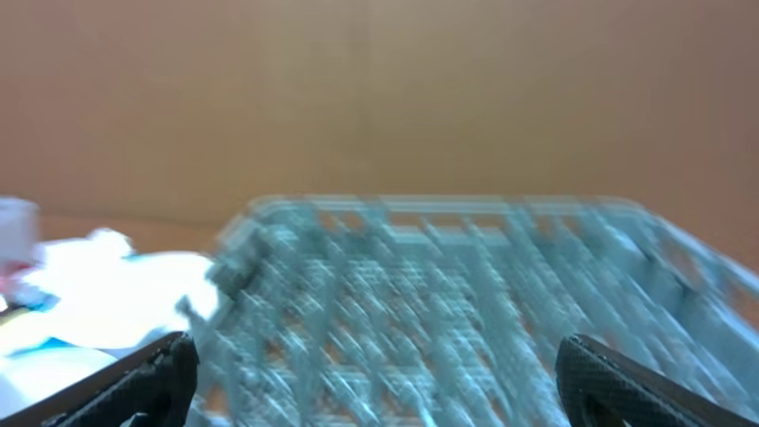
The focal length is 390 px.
To line up with the rack @ (461,310), the gripper must shift right.
Moving straight along its axis, the tool tip reaches the level of the rack @ (461,310) after 0.281 m.
